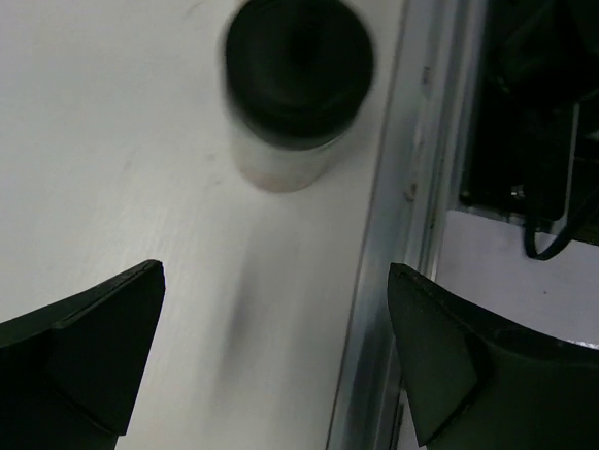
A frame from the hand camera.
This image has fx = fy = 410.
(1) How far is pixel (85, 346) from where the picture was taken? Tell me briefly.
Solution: 0.092 m, roughly.
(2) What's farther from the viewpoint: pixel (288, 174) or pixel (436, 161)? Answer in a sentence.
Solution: Pixel (436, 161) is further.
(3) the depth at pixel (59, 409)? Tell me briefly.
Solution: Somewhere near 0.082 m.
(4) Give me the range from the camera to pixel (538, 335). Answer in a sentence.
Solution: It's roughly 0.083 m from the lens.
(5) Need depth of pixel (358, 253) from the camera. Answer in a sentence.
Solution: It's roughly 0.261 m from the lens.
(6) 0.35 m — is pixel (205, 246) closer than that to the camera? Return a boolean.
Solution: true
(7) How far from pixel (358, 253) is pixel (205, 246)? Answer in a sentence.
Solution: It comes to 0.096 m.
